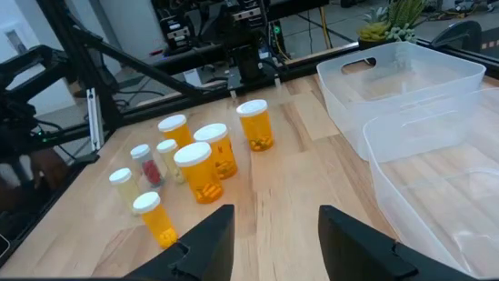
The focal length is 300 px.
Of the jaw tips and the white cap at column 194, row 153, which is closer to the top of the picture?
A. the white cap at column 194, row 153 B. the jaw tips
A. the white cap at column 194, row 153
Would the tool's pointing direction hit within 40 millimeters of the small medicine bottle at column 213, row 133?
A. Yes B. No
B. No
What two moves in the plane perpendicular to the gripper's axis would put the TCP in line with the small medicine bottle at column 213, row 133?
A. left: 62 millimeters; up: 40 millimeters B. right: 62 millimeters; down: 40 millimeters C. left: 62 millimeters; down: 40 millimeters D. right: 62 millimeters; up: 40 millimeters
C. left: 62 millimeters; down: 40 millimeters
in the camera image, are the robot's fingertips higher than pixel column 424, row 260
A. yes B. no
A. yes
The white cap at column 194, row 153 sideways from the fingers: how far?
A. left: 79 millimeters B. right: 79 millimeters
A. left: 79 millimeters
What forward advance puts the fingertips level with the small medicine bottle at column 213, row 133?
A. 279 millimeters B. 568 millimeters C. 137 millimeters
A. 279 millimeters
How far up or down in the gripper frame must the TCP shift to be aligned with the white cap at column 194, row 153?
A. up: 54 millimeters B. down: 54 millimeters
B. down: 54 millimeters
